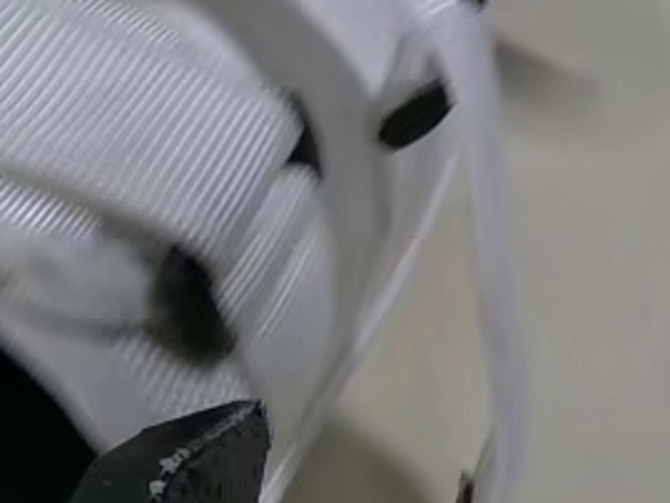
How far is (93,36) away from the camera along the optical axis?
118 mm

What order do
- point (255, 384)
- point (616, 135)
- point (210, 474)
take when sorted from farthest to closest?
point (616, 135) > point (255, 384) > point (210, 474)

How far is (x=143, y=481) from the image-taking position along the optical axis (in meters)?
0.076

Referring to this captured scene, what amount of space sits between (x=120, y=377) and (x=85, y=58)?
0.117ft

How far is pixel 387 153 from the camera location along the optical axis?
147mm

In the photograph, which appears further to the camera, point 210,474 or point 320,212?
point 320,212

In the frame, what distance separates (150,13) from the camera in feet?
0.409

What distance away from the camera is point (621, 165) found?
0.208 meters

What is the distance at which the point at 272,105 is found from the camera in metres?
0.119

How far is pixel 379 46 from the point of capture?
140 mm

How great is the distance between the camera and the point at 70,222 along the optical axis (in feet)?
0.346

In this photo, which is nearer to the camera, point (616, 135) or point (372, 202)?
point (372, 202)

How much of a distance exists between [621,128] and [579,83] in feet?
0.047

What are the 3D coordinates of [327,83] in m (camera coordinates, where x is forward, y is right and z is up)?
(0.135, -0.001, 0.022)

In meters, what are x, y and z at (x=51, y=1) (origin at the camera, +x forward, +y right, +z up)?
(0.120, -0.032, 0.028)

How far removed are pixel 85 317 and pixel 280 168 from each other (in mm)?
28

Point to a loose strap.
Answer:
(504,384)
